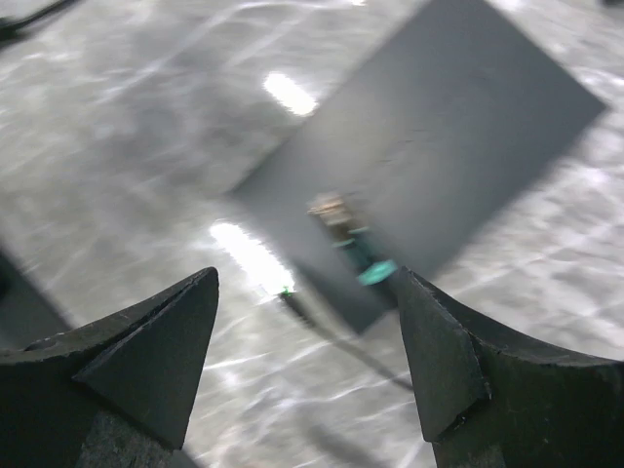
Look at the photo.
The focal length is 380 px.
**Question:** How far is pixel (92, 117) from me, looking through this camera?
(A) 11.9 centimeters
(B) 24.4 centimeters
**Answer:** (B)

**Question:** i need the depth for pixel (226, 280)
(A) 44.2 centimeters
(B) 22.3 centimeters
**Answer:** (B)

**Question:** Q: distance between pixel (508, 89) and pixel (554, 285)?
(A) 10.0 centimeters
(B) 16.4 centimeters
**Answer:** (A)

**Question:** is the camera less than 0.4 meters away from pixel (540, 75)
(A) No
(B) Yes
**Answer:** (B)

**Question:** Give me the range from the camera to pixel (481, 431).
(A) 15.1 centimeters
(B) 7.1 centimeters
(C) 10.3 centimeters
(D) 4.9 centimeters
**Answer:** (B)

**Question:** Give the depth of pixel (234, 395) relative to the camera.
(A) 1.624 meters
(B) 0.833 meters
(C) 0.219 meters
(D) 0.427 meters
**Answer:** (C)

